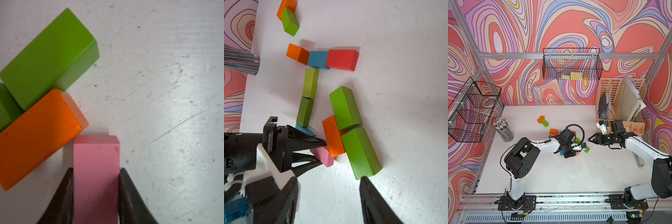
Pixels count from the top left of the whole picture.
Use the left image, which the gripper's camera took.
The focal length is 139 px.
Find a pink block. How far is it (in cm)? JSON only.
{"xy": [96, 179], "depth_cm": 8.4}
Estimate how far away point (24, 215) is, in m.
0.109
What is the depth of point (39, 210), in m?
0.108
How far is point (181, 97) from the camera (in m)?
0.104
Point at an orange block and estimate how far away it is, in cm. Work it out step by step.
Position in the image: (33, 139)
Edge pixels: (17, 118), (48, 157)
Span in the image = sqrt((48 - 17)^2 + (157 - 118)^2) = 50 px
Actual span ≈ 2.9 cm
Distance = focal length * actual span / span in the image = 139 * 2.9 / 50 = 8.1 cm
